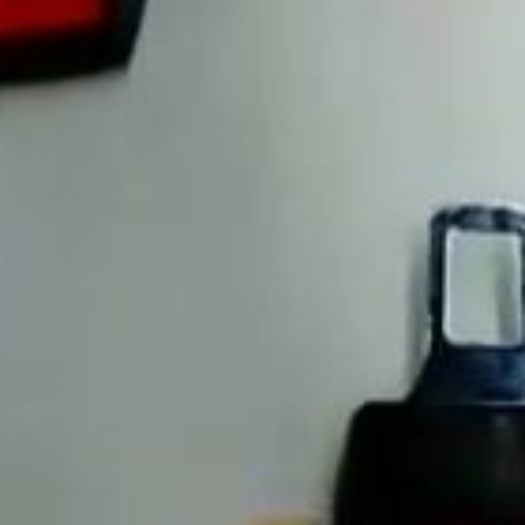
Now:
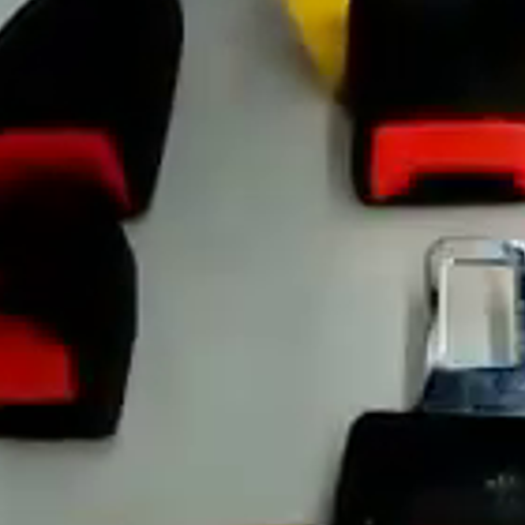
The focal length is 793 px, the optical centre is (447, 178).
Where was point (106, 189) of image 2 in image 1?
out of view
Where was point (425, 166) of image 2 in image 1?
out of view
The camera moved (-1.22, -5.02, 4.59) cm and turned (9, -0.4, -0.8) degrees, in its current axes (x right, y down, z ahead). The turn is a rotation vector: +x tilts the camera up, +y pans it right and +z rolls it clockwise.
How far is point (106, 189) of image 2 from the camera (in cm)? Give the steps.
Match in image 1: out of view, so can't triangulate
Depth by eye ≈ 16.4 cm
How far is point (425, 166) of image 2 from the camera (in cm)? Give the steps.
Match in image 1: out of view, so can't triangulate
Depth by eye ≈ 17.4 cm
